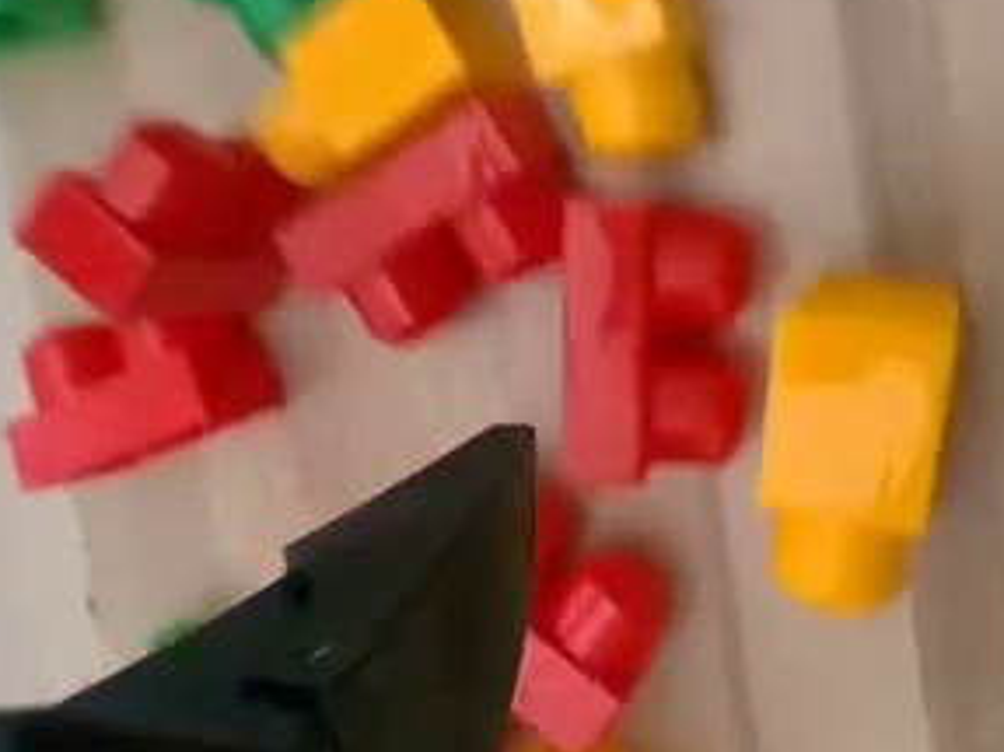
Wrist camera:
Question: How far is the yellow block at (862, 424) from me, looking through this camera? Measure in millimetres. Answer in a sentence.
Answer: The distance from the camera to the yellow block at (862, 424) is 204 mm.

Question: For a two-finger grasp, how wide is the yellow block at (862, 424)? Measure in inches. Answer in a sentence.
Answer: From the image, the width of the yellow block at (862, 424) is estimated at 1.3 in.

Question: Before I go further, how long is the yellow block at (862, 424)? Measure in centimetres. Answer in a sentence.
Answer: In the real world, the longest dimension of the yellow block at (862, 424) is about 6.6 cm.

